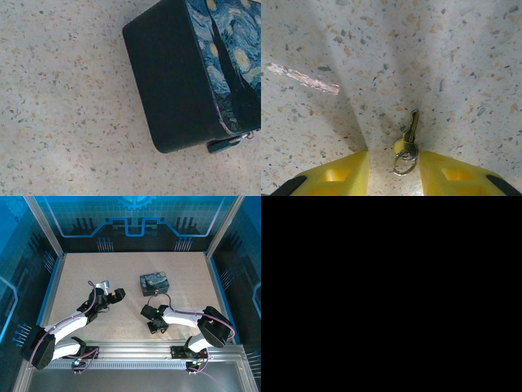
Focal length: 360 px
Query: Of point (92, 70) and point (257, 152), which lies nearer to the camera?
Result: point (92, 70)
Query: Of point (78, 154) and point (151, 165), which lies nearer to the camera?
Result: point (78, 154)
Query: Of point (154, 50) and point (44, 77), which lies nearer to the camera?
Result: point (44, 77)
